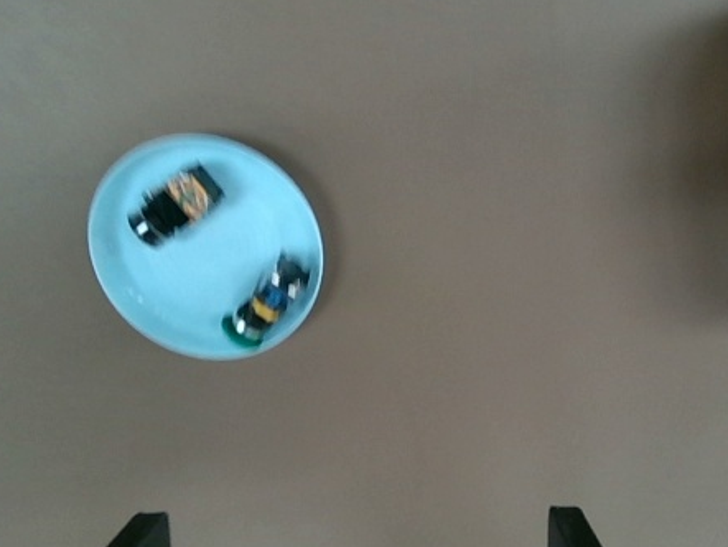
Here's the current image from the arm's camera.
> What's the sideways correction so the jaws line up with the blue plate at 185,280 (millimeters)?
172 millimeters left
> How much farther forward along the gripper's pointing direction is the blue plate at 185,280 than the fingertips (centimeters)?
37.0 centimeters
